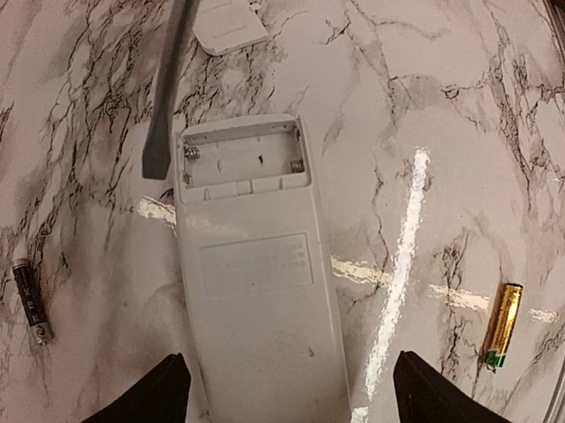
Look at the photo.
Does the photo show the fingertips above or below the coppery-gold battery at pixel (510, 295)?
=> The fingertips appear below the coppery-gold battery at pixel (510, 295) in the photo.
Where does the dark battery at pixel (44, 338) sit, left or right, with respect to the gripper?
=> The dark battery at pixel (44, 338)? left.
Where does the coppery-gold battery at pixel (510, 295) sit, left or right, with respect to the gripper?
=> The coppery-gold battery at pixel (510, 295)? right.
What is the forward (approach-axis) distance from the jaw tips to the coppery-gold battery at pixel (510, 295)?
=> I'd say 2.7 cm.
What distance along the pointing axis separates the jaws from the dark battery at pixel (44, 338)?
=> Roughly 0.7 cm ahead of the tips.
